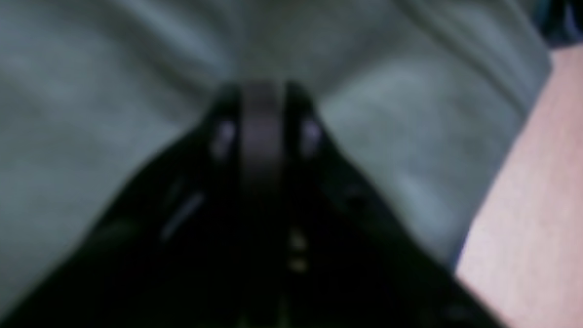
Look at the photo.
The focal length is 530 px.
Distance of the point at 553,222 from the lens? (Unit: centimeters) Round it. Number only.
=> 139
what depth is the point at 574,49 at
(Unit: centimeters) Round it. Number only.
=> 148
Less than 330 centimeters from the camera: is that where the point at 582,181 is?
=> yes
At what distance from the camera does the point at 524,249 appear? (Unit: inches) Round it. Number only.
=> 52
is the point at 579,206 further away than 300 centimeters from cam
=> no
